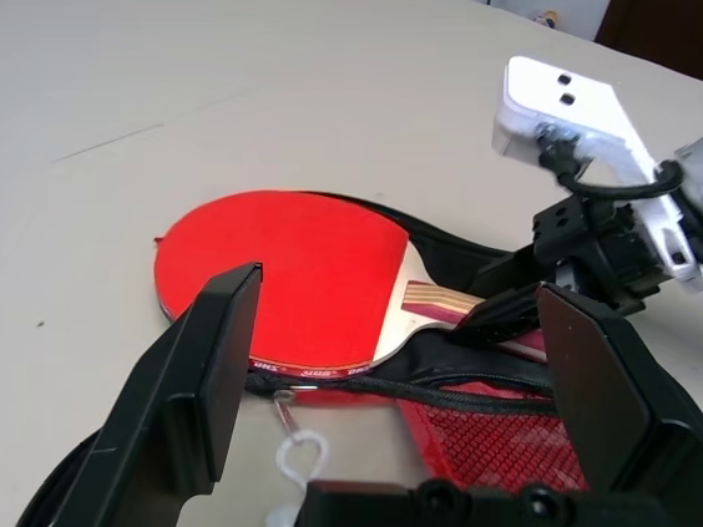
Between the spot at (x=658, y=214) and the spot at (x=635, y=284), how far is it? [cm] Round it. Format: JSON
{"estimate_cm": 4}
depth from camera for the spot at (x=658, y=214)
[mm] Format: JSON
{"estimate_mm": 218}
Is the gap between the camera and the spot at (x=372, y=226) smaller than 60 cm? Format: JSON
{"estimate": true}
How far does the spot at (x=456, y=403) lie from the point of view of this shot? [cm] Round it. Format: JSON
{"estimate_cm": 26}
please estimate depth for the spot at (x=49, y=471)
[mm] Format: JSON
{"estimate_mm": 238}
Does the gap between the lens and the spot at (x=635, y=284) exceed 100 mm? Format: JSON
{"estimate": true}
